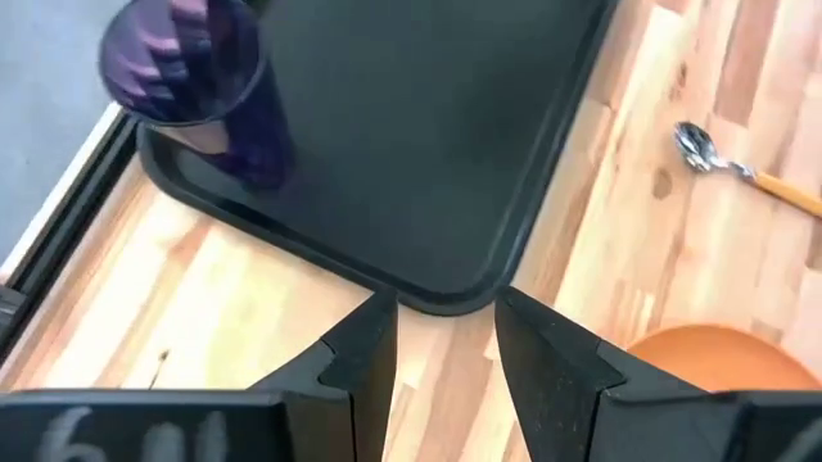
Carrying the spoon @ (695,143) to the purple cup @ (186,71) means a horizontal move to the left in the frame.
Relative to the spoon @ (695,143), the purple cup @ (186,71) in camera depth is closer.
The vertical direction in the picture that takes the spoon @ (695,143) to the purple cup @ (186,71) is up.
